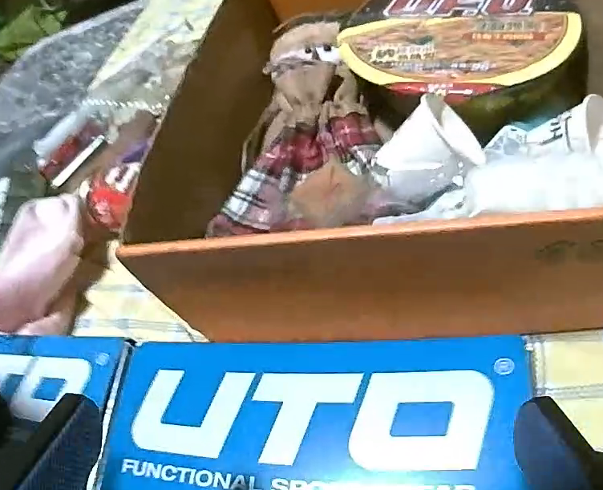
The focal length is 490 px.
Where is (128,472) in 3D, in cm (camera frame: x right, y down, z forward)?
(-7.0, 9.2, 17.7)

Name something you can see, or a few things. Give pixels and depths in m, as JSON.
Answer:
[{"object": "UFO noodle bowl", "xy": [462, 38], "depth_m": 0.289}, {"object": "cloth doll", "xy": [309, 126], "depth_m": 0.304}, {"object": "orange cardboard box", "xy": [414, 286], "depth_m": 0.192}]

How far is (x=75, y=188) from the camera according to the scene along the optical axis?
1.344 feet

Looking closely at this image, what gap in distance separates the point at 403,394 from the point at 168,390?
0.097 metres

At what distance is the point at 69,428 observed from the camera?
0.092 metres

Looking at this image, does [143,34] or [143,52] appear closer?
[143,52]

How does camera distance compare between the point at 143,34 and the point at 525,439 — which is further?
the point at 143,34

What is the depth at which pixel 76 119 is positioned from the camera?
43.8 cm

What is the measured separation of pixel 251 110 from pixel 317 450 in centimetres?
25.8

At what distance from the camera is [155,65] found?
18.16 inches

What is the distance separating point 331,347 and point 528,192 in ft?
0.350

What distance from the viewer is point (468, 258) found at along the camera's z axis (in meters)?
0.172

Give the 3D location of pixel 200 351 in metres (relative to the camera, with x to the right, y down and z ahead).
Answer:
(-0.043, 0.045, 0.206)

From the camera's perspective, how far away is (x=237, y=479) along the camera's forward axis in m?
0.164

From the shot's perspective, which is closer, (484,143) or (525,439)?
(525,439)

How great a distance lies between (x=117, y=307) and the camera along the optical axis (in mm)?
312

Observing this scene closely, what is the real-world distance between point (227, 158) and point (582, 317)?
22.6 cm

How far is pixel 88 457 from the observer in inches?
3.91
